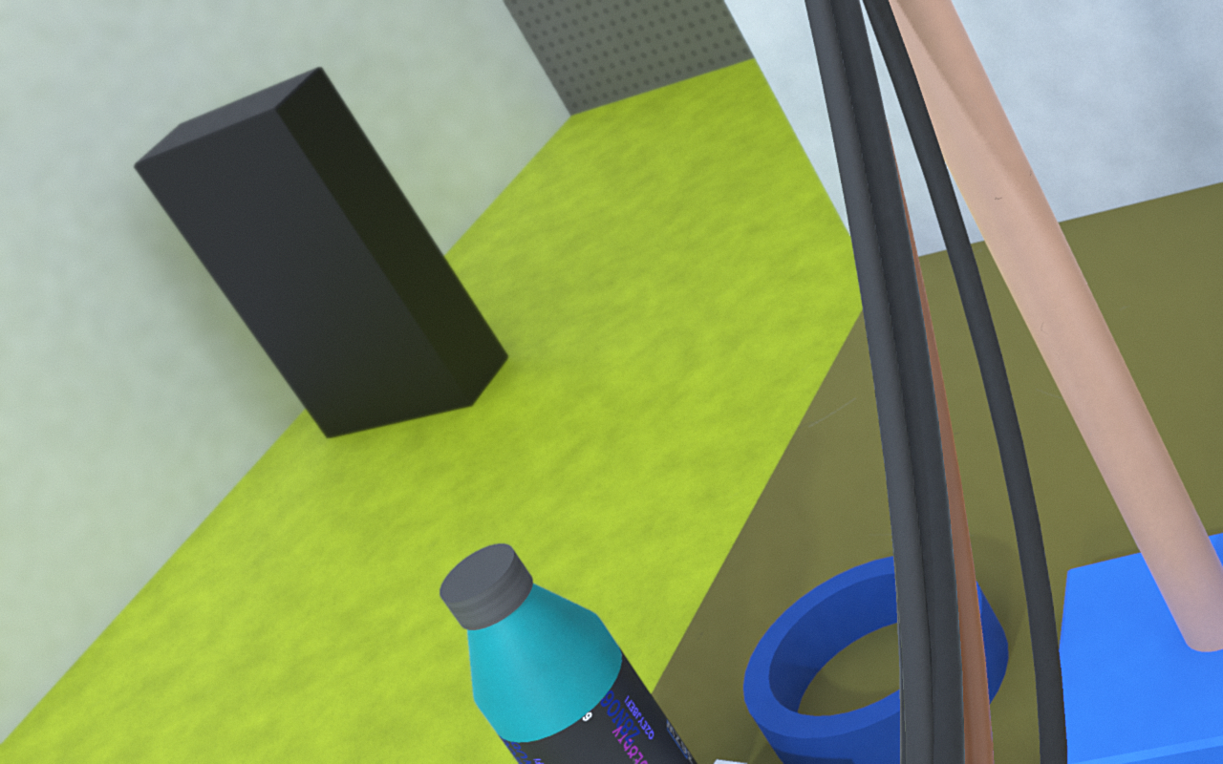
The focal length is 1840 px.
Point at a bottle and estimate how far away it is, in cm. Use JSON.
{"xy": [552, 671], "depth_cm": 62.6}
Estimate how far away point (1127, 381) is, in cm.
55.9
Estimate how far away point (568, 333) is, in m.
3.150
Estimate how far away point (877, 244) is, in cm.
42.7
